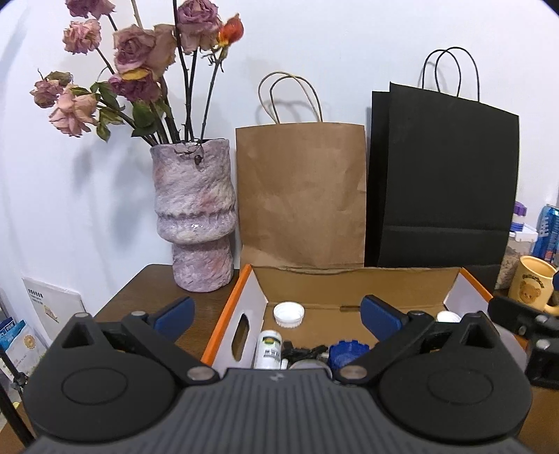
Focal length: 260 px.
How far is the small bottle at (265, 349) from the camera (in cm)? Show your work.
True span ≈ 2.8 cm
Opposite edges: (255, 349), (281, 349)
Span in pixels = 281 - 255 = 26 px
Depth = focal length * true span / span in pixels = 260 * 2.8 / 26 = 28.0 cm
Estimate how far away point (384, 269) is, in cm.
34.5
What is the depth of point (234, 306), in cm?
27.8
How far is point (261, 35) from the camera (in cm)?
36.5
